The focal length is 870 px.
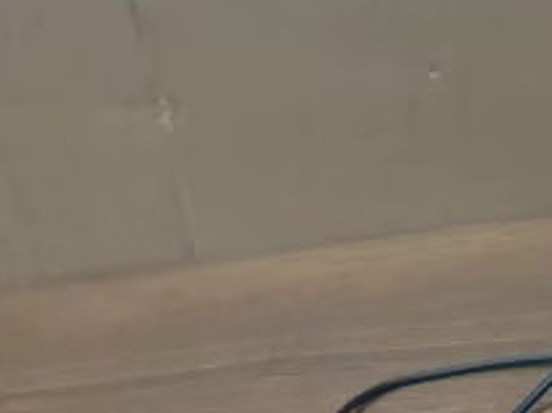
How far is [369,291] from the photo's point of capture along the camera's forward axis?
1.851ft

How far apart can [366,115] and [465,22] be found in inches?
3.61

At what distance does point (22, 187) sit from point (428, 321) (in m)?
0.333

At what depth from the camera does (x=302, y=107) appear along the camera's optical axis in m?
0.618

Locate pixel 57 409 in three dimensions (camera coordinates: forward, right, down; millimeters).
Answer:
(506, -127, 119)

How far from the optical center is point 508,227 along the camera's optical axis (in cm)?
61.0

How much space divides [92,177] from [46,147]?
39mm

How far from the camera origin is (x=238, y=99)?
0.622m

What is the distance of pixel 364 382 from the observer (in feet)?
1.531

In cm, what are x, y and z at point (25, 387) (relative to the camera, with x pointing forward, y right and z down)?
(53.8, -15.5, 11.3)

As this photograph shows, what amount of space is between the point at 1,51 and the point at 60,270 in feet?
0.561

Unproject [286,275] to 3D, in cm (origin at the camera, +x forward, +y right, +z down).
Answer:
(61.2, 0.9, 5.0)

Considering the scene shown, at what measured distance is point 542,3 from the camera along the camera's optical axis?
1.881ft

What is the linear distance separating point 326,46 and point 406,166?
102mm

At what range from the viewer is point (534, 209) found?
62.1 centimetres

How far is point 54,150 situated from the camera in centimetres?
65.3

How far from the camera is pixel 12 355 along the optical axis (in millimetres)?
581
